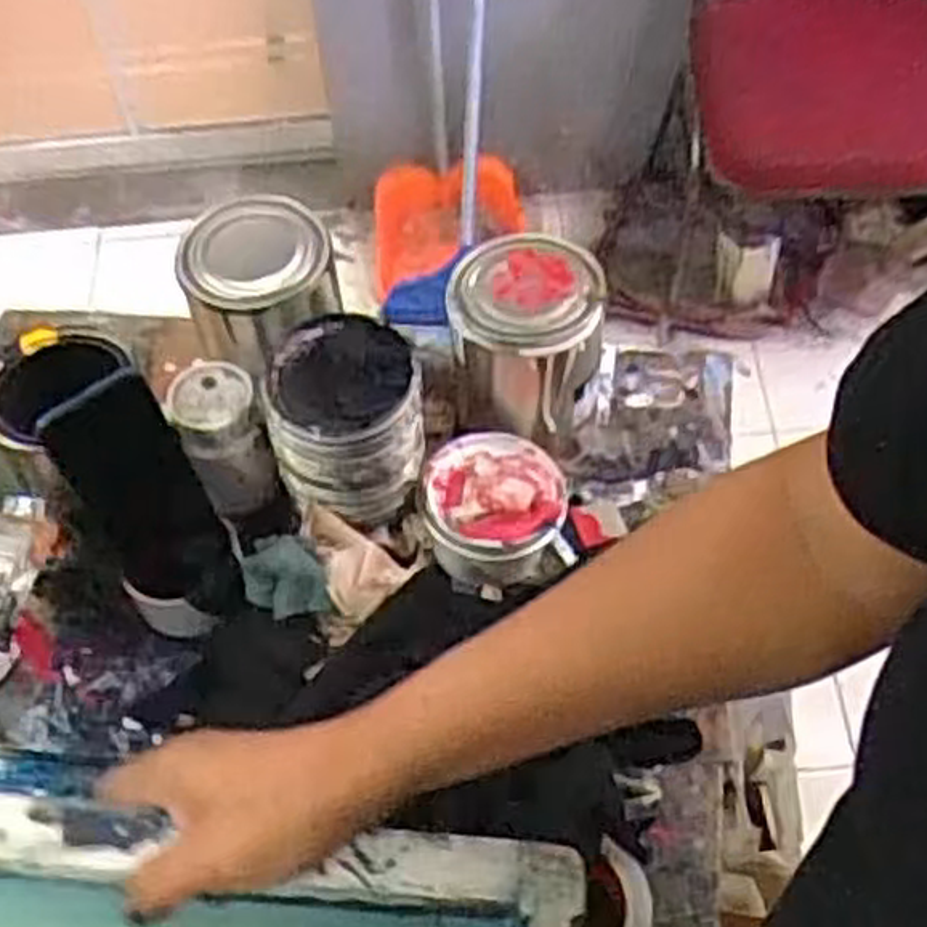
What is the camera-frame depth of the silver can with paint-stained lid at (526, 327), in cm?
84.3
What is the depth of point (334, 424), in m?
0.76
